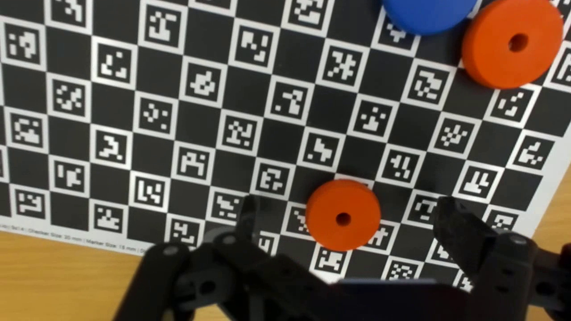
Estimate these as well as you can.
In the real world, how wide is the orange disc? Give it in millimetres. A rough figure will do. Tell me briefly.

The orange disc: about 36 mm.

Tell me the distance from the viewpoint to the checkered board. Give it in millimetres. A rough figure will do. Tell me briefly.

Close to 150 mm.

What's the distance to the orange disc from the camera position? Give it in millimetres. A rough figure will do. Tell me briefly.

Somewhere near 160 mm.

